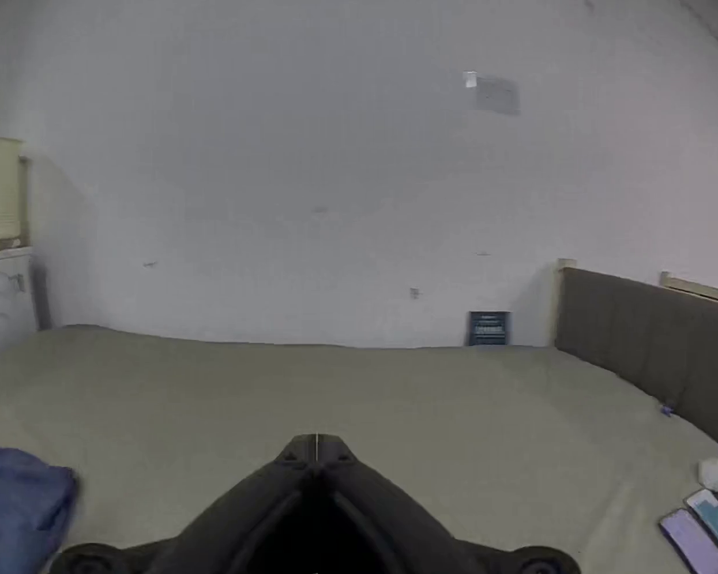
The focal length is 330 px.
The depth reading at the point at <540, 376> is 86.3 centimeters.
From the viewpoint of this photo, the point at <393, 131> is 108.4 centimeters away.
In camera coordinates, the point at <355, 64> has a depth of 103.2 centimeters.
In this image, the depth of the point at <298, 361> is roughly 94.0 centimeters.
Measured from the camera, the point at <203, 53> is 96.0 centimeters away.
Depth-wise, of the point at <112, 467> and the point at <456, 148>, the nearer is the point at <112, 467>.
